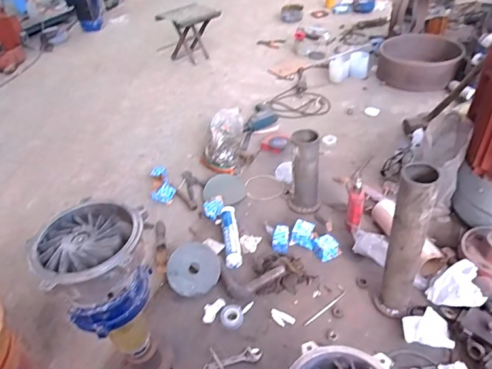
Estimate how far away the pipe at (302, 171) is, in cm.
134.9
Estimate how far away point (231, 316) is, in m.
1.091
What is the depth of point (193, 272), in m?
1.185
